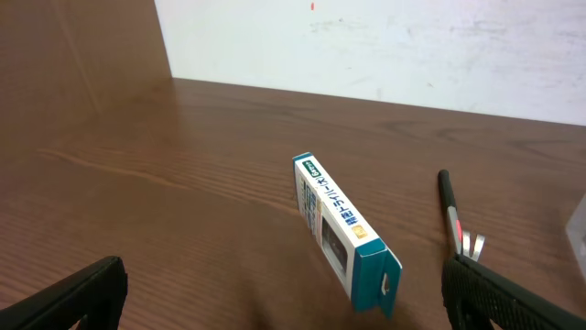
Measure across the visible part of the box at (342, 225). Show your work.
Real size ≈ 15.8 cm
Edges: (302, 154), (391, 311)
Size in the image = √((391 - 302)² + (311 - 154)²) = 180 px
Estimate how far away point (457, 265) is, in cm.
8.4
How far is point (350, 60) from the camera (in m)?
0.57
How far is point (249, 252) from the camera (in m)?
0.30
